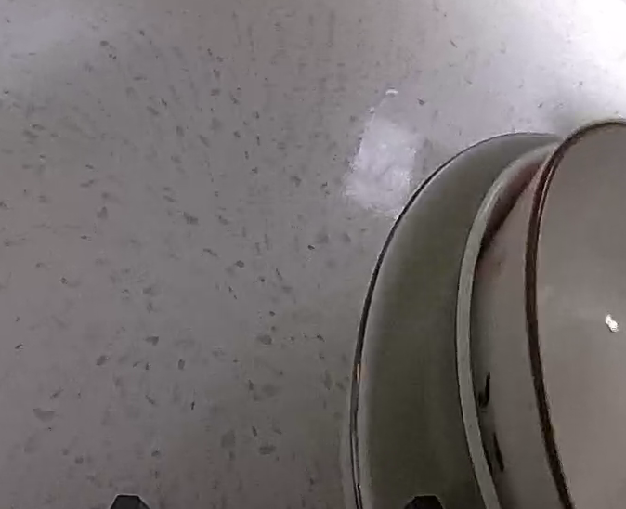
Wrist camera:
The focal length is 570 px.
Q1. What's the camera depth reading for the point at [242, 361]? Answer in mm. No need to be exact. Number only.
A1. 149

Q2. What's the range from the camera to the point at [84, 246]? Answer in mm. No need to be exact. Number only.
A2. 146

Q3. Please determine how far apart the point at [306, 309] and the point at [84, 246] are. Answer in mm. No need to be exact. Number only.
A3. 64

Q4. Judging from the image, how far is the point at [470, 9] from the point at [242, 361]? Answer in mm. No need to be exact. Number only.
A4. 212

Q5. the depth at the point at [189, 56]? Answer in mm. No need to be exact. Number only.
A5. 186

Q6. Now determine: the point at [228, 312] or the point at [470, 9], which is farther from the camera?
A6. point at [470, 9]

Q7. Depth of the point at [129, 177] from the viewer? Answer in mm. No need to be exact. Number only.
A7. 159

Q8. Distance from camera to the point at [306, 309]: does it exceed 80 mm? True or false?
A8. True.

